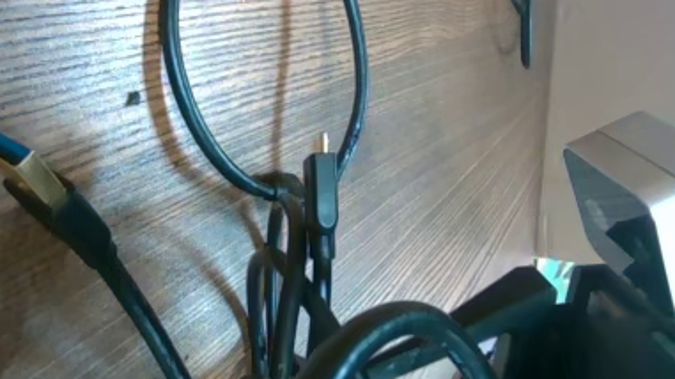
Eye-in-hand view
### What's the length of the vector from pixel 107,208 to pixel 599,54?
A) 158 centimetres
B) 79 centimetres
B

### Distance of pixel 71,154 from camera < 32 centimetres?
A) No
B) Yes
B

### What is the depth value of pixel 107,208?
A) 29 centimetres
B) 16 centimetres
B

